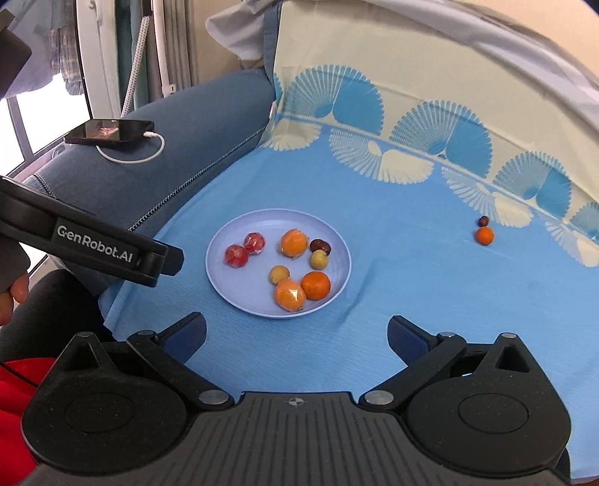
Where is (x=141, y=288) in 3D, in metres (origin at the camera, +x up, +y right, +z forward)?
(-0.052, -0.214, 0.340)

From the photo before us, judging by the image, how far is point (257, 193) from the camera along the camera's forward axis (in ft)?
1.67

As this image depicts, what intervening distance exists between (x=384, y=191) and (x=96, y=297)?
543 mm

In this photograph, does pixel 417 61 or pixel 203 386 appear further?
pixel 417 61

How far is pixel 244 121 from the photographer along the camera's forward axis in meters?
0.57

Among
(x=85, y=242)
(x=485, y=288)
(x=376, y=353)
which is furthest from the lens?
(x=485, y=288)

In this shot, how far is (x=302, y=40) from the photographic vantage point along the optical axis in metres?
0.57

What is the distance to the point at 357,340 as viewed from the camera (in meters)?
0.32

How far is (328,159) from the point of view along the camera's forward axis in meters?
0.61

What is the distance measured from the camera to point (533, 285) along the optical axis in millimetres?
378

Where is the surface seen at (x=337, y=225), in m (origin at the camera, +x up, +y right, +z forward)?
(0.041, 0.067, 0.464)

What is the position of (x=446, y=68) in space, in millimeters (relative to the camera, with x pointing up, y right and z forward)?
(427, 349, 484)

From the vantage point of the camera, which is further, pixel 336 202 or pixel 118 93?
pixel 118 93

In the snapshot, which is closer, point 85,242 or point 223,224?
point 85,242

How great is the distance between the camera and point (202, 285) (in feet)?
1.17

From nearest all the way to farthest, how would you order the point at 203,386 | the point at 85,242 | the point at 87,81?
the point at 203,386 < the point at 85,242 < the point at 87,81

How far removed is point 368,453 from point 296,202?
477 mm

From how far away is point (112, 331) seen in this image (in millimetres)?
286

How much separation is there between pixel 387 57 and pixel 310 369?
2.189 ft

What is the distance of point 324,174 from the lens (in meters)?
0.57

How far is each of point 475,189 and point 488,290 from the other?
31.7 centimetres

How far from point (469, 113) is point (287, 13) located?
0.53 metres

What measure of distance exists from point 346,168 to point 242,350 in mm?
448
